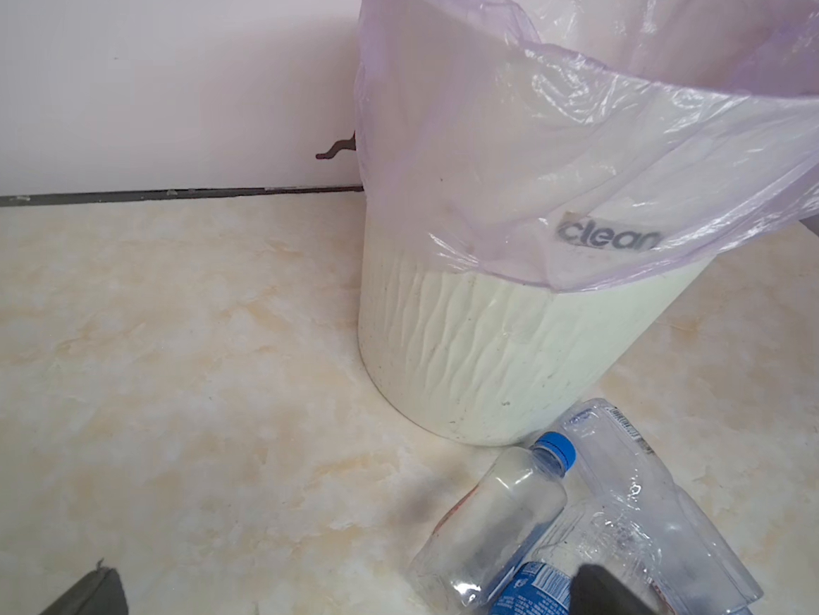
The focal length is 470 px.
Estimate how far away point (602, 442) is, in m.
0.377
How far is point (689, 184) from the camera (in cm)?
20.2
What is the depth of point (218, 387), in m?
0.427
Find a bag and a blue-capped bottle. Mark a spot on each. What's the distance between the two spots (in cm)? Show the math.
Bag: at (617, 99), depth ~ 18.0 cm
Blue-capped bottle: at (485, 534), depth ~ 31.6 cm
Gap in the image plane ~ 21.0 cm
Depth gap = 31.6 - 18.0 = 13.6 cm
Total distance = sqrt(gap in the image plane**2 + depth gap**2) = sqrt(21.0**2 + 13.6**2) = 25.0 cm
